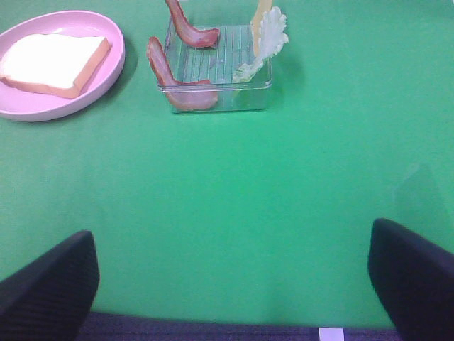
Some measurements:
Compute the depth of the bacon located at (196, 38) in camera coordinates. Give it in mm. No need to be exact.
That's 509 mm.
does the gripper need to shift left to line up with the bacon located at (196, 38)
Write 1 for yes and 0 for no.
1
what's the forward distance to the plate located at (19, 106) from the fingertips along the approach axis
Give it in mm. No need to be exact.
Roughly 358 mm.
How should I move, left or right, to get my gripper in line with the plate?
Left.
